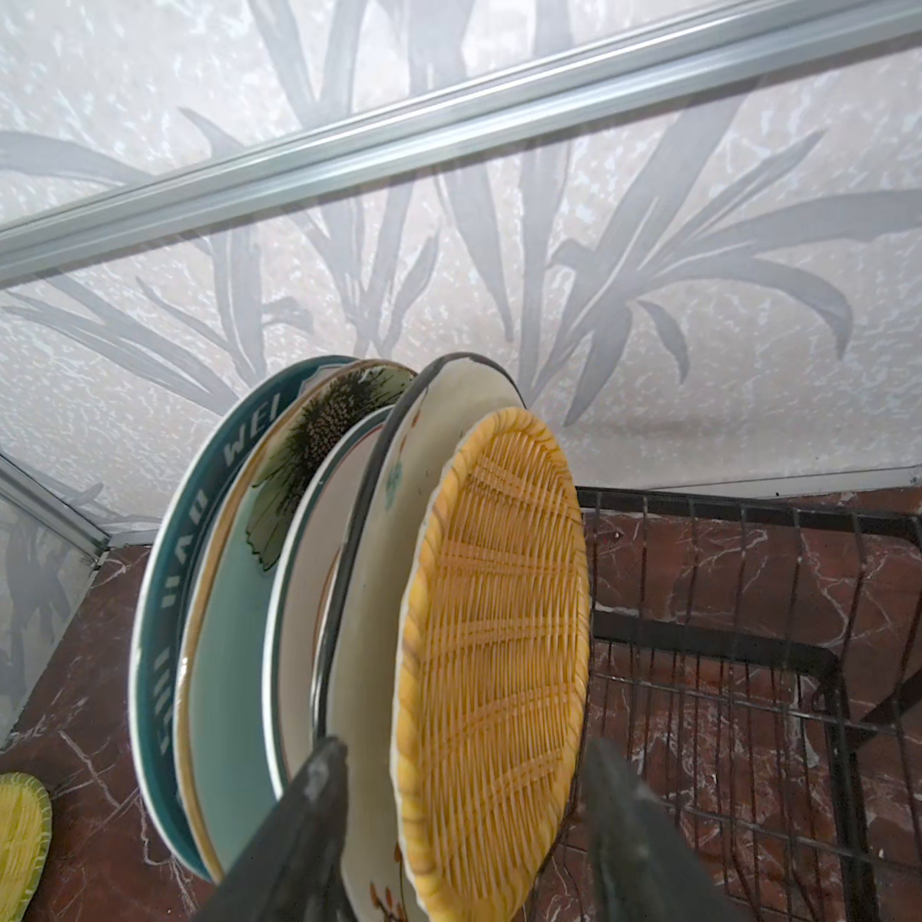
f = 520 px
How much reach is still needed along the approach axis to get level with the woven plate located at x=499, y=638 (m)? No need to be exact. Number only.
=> 0.11
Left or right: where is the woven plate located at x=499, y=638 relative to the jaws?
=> right
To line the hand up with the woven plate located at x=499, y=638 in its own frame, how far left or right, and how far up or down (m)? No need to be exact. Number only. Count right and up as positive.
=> 0.02, -0.07
